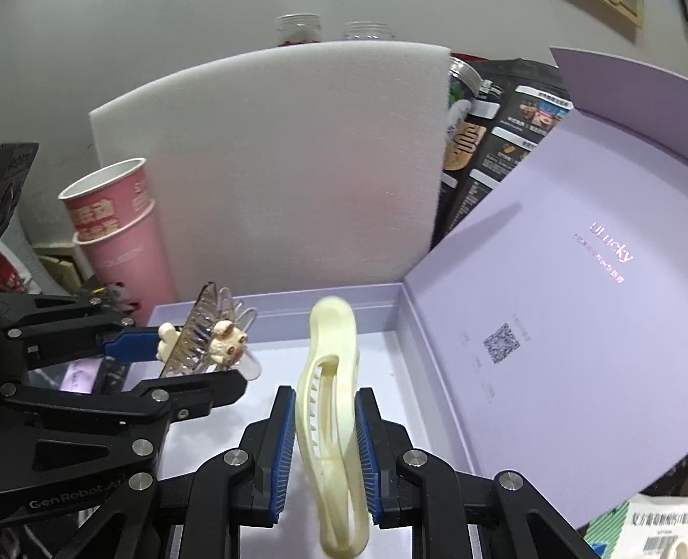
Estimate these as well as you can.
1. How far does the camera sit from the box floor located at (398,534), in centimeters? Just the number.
15
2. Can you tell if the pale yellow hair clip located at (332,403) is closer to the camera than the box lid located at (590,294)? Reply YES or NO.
YES
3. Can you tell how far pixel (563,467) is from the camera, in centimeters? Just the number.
10
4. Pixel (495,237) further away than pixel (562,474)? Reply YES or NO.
YES
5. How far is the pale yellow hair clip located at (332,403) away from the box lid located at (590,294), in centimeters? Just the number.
14
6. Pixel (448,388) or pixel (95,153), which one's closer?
pixel (448,388)
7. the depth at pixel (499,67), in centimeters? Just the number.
25
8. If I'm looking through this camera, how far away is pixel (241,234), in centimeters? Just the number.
27
